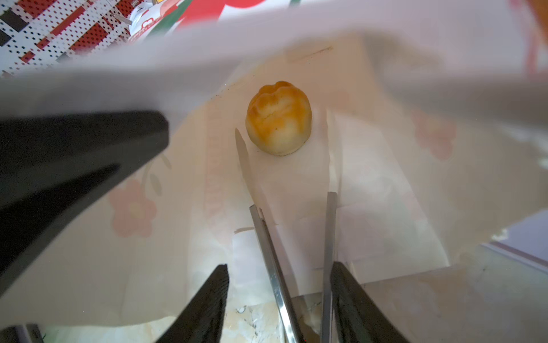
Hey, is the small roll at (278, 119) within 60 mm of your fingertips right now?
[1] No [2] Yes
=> 1
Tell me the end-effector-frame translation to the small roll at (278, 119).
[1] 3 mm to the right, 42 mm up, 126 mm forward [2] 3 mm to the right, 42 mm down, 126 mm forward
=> 1
